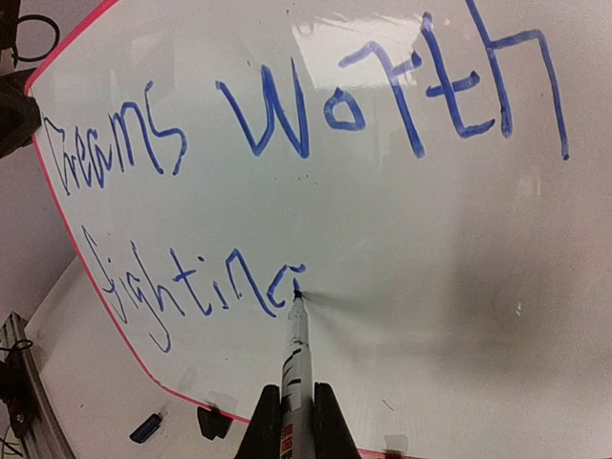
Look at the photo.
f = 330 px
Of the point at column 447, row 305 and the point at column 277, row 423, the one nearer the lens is the point at column 277, row 423.
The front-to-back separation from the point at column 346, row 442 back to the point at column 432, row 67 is 0.8 inches.
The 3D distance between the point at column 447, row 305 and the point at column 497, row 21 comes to 4.1 inches.
